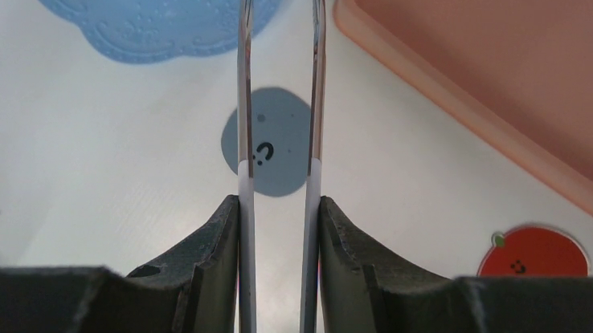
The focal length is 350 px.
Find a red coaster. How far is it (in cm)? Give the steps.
Position in the image: (534, 251)
Endpoints: (488, 251), (583, 251)
Size in the image = 583 − 488 = 95 px
True size ≈ 7.1 cm
Distance = focal length × true size / size in the image = 350 × 7.1 / 95 = 26.2 cm
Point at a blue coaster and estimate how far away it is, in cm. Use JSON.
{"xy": [151, 15], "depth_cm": 29.2}
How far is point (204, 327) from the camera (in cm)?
7.1
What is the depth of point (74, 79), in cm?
31.0
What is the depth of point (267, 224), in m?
0.30
